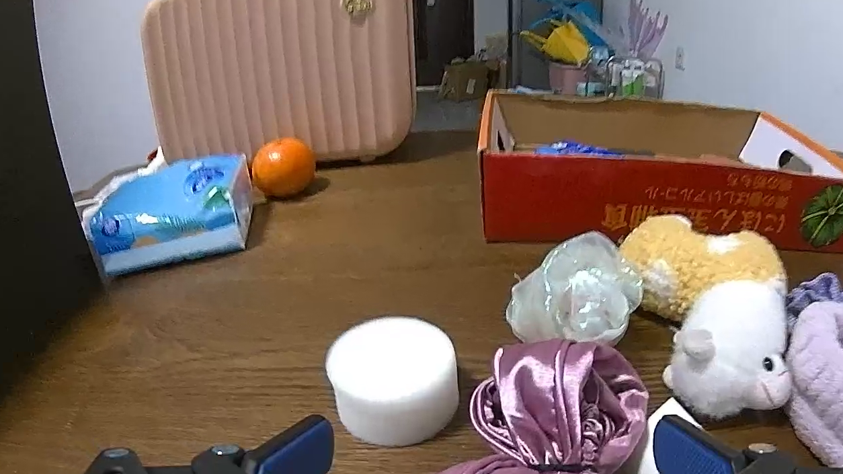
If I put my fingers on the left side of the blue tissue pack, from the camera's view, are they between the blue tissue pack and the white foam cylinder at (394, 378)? no
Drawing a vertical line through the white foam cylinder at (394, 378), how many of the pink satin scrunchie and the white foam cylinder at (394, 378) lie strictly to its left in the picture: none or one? none
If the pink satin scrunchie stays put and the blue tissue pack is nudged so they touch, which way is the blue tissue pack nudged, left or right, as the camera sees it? right
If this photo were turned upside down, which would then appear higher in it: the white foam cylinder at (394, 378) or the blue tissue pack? the white foam cylinder
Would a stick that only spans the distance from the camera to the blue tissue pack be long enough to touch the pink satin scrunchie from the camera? yes
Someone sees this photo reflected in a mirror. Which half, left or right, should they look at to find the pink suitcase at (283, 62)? right
